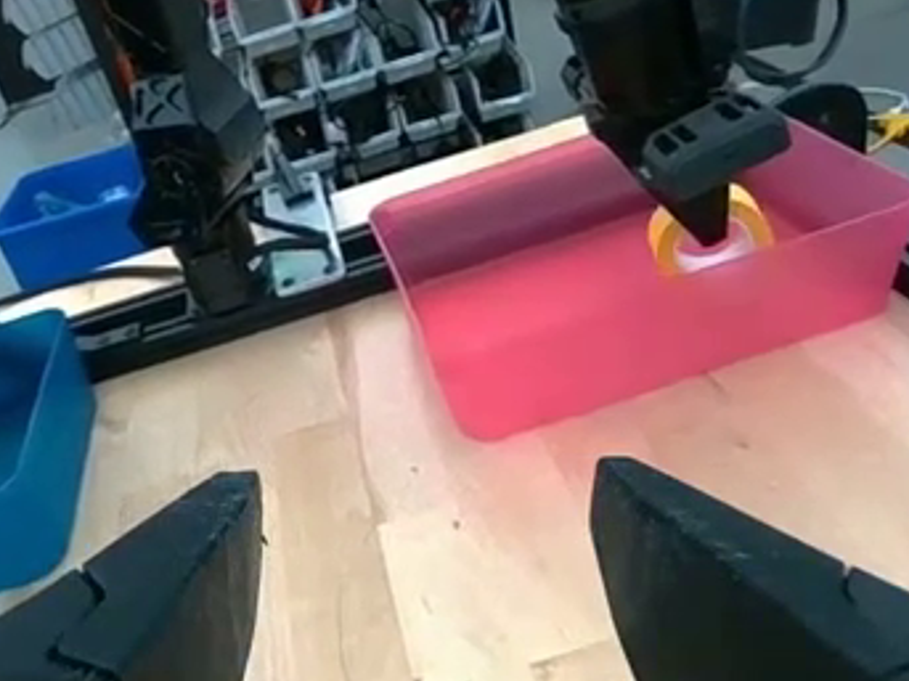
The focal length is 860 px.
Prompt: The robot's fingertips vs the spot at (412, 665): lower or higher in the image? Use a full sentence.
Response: The robot's fingertips are higher in the image.

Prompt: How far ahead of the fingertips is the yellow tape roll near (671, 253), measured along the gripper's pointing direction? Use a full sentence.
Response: Depth-wise, along the approach, the yellow tape roll near (671, 253) lies in front of the fingers by 0.363 meters.

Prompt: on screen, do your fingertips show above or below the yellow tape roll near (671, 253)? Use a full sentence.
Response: In the camera image, the fingertips are below the yellow tape roll near (671, 253).

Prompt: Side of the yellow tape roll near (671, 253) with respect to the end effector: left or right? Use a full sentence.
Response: The side of the gripper that the yellow tape roll near (671, 253) is on is the right.

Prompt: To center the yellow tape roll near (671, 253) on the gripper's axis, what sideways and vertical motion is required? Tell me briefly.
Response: It's 0.168 meters to the right and 0.060 meters down.

